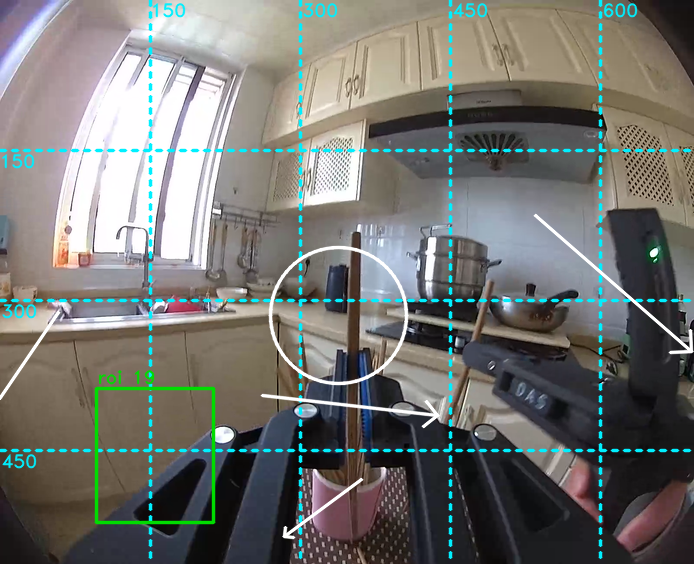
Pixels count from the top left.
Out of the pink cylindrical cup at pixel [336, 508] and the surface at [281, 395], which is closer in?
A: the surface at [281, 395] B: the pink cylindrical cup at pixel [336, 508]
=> B
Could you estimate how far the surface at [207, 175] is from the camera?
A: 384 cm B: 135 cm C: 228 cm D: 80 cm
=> B
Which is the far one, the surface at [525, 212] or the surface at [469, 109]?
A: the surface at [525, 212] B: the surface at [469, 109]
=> A
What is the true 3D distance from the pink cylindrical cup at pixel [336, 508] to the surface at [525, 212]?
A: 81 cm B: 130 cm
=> B
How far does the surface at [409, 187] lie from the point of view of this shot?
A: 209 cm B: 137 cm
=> B
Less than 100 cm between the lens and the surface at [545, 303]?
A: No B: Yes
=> B
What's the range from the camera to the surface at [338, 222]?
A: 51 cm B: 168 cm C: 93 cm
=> B
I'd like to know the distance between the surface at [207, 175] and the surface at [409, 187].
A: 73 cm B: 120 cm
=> B
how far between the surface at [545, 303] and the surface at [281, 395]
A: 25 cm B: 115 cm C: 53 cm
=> B
